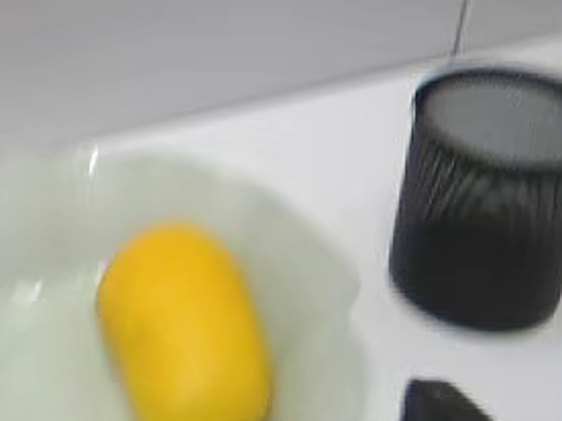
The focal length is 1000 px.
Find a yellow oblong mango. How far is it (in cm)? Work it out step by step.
Position in the image: (178, 316)
Opposite edges: (117, 372), (255, 316)
Apparent size = √((255 − 117)² + (372 − 316)²) = 149 px
True size ≈ 5.8 cm
Distance = focal length × true size / apparent size = 1000 × 5.8 / 149 = 38.9 cm
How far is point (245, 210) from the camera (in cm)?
43.7
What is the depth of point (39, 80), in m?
0.530
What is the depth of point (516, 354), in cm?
43.1
